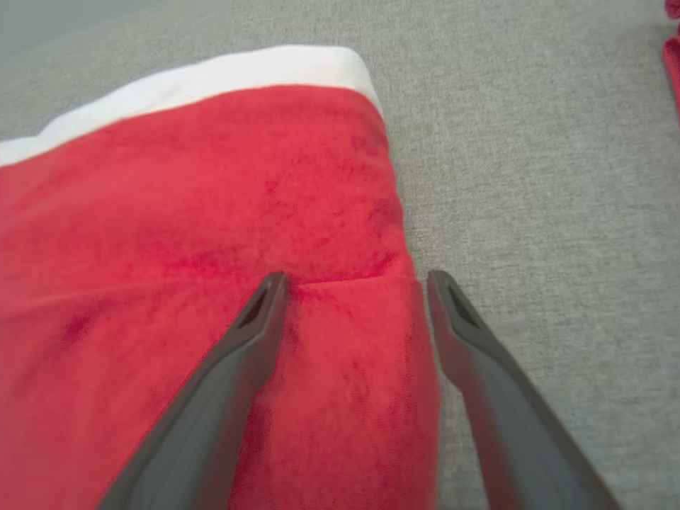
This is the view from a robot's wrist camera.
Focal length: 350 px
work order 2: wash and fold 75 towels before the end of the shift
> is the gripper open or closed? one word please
open
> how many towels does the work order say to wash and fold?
it says to wash and fold 75 towels.
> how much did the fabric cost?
i can't tell what it cost from a photo.
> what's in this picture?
a red cloth with a white edge lies on a plain grey surface, with two dark gripper fingers reaching toward it and a bit more red material at the right edge.
> Report the depth value at the red cloth at (x=173, y=233).
105mm.
> distance from camera to the spot at pixel (x=146, y=272)?
106mm.
> Please tell me whether the spot at pixel (x=500, y=272) or the spot at pixel (x=118, y=40) is farther from the camera.
The spot at pixel (x=118, y=40).
